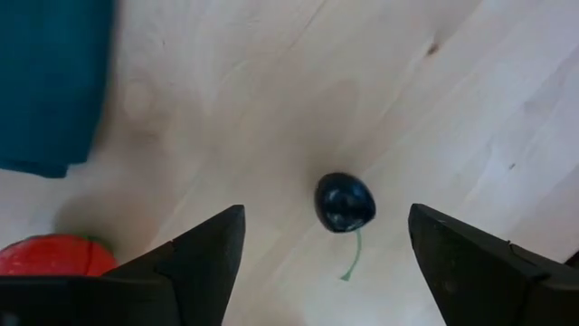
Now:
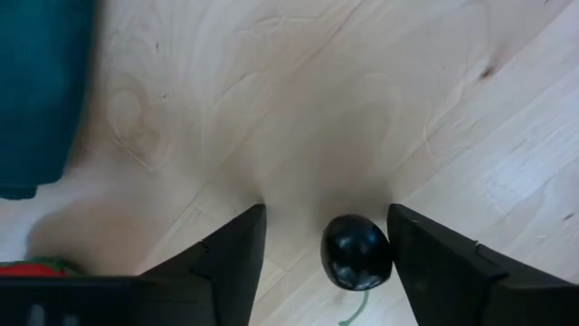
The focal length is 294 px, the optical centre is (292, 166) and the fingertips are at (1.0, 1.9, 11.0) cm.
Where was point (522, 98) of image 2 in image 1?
[462, 69]
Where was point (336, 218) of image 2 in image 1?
[324, 176]
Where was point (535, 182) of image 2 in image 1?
[482, 138]
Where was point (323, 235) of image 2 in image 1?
[314, 191]
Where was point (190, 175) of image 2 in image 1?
[194, 152]
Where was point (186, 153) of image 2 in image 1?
[190, 133]
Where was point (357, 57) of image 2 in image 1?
[326, 45]
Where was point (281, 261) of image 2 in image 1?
[278, 224]
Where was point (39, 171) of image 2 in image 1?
[68, 152]
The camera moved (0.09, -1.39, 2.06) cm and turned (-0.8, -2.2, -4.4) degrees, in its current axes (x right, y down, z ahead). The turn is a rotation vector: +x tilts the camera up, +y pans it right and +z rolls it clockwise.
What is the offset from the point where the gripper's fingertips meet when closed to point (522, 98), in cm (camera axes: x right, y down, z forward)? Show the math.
Same point in image 1: (462, 69)
Lens distortion: small
Without the rotation = (462, 69) rotated by (0.8, 2.2, 4.4) degrees = (486, 76)
Parallax in x = 486 − 522 = -36 px
Pixels from centre = 486 − 292 = 194 px
Depth = (focal length × move right − pixels from centre × move ahead) / parallax = (294 × 0.09 − 194 × 2.06) / (-36) = (26.46 − 399.64) / (-36) = -373.18 / (-36) = 10.4 cm
Right of the camera ≈ 8.3 cm
Down from the camera ≈ -2.4 cm
Offset = (right, down, depth) − fingertips = (8.3, -2.4, 10.4) − (1.0, 1.9, 11.0) = (7.3, -4.3, -0.6) cm
Between the fingers? no
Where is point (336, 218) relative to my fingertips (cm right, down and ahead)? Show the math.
Same point in image 1: (324, 176)
Lens distortion: small
Without the rotation = (324, 176) rotated by (0.8, 2.2, 4.4) degrees = (335, 175)
Parallax in y = 175 − 218 = -43 px
Pixels from centre = 175 − 166 = 9 px
Depth = (focal length × move down − pixels from centre × move ahead) / parallax = (294 × (-1.39) − 9 × 2.06) / (-43) = (-408.66 − 18.54) / (-43) = -427.2 / (-43) = 9.9 cm
Right of the camera = (x − centre x) × depth / focal length = (336 − 292) × 9.9 / 294 = 1.5 cm
Down from the camera = (y − centre y) × depth / focal length = (218 − 166) × 9.9 / 294 = 1.8 cm
Offset = (right, down, depth) − fingertips = (1.5, 1.8, 9.9) − (1.0, 1.9, 11.0) = (0.5, -0.1, -1.1) cm
Between the fingers? yes
